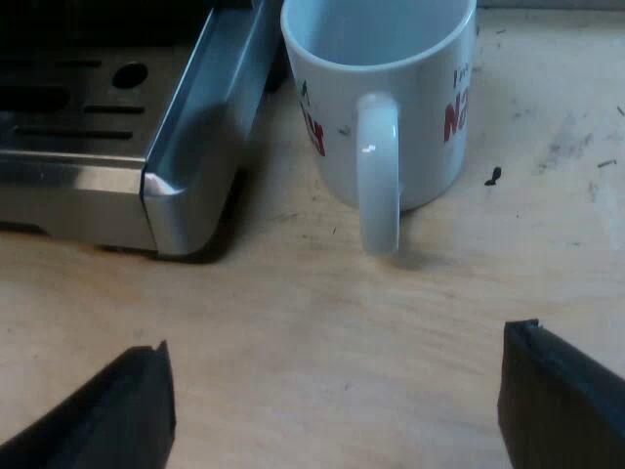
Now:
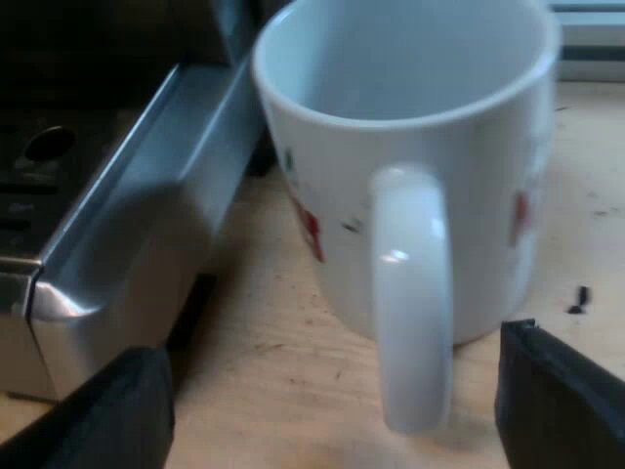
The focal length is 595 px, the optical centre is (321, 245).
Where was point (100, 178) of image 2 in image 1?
[172, 100]
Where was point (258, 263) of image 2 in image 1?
[276, 159]
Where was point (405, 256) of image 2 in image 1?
[376, 149]
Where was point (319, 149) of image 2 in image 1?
[324, 83]
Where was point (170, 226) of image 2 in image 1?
[221, 133]
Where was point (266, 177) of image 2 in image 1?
[276, 92]
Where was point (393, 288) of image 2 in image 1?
[369, 167]
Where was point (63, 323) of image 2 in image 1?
[164, 199]
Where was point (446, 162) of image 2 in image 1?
[401, 91]
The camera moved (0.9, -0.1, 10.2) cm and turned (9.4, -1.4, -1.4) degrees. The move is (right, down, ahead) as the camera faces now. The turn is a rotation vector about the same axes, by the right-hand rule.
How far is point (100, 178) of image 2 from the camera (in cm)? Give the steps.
Same point in image 1: (172, 100)
Lens distortion: small
Corrected for the turn = (172, 100) rotated by (-9.4, 1.4, 1.4) degrees = (193, 198)
Parallax in x = 193 - 100 = 93 px
Pixels from centre = 193 - 321 = -128 px
Depth = (focal length * move right - pixels from centre * move ahead) / parallax = (595 * 0.9 - (-128) * 10.2) / 93 = (535.5 - (-1305.6)) / 93 = 1841.1 / 93 = 19.8 cm
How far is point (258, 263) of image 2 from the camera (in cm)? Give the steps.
Same point in image 1: (276, 159)
Lens distortion: small
Corrected for the turn = (276, 159) rotated by (-9.4, 1.4, 1.4) degrees = (292, 256)
Parallax in x = 292 - 258 = 34 px
Pixels from centre = 292 - 321 = -29 px
Depth = (focal length * move right - pixels from centre * move ahead) / parallax = (595 * 0.9 - (-29) * 10.2) / 34 = (535.5 - (-295.8)) / 34 = 831.3 / 34 = 24.4 cm
